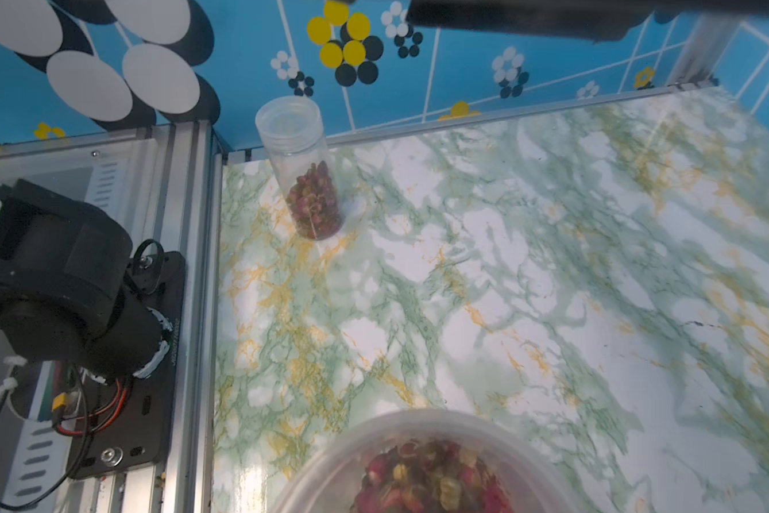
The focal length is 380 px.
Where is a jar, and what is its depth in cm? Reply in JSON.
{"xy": [289, 119], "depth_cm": 35.7}
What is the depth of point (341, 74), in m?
0.480
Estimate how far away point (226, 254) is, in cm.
41.5
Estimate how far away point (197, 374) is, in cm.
34.1
